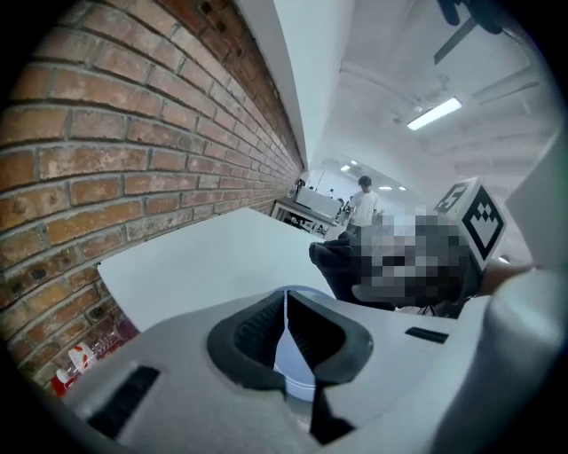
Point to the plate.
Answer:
[295, 372]

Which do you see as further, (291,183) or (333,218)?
(291,183)

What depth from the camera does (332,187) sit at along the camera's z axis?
4.176 m

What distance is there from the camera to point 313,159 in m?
2.756

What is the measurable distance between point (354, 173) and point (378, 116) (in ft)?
6.291

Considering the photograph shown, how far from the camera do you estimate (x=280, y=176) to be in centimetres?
138.6

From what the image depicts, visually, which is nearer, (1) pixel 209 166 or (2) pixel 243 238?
(1) pixel 209 166

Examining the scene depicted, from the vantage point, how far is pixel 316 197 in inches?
74.09

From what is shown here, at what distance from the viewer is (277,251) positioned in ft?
1.746

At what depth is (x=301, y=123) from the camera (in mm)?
800

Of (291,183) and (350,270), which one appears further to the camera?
(291,183)

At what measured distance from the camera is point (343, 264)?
0.144m

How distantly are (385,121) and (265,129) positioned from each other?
324.5 centimetres

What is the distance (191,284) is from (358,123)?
3.830 m

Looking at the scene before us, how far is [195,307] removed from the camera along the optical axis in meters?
0.215

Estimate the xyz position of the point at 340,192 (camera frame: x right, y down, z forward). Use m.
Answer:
(1.844, -1.138, 4.194)

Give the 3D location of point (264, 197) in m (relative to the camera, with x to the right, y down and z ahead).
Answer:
(-0.183, -0.267, 1.177)

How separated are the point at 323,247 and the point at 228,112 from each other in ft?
1.761
